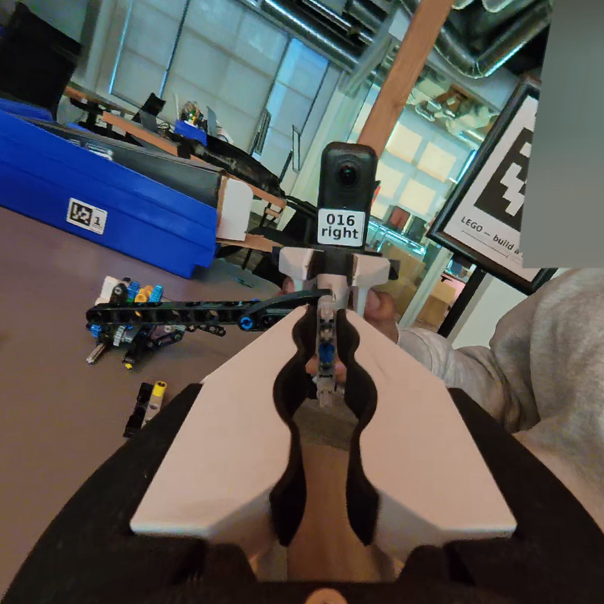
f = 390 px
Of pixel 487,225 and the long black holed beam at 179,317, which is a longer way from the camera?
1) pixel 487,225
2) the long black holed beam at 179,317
1
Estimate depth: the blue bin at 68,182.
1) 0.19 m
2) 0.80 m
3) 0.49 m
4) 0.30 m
3
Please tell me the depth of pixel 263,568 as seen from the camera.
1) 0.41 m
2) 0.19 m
2
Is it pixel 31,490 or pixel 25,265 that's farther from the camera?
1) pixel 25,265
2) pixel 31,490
1
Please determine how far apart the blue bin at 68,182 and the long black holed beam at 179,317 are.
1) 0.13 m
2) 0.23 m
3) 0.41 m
3
